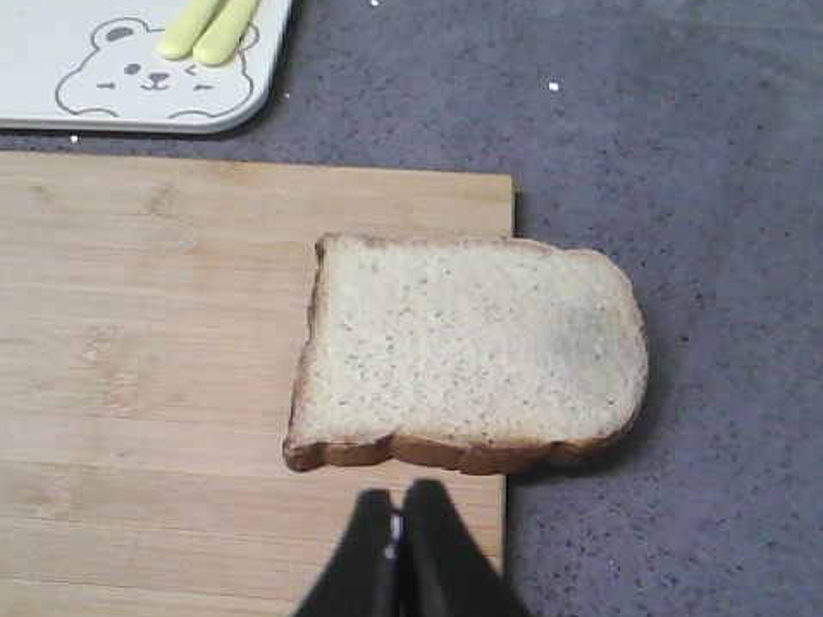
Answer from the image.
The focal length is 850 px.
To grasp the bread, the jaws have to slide right.
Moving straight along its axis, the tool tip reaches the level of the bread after 8.6 inches.
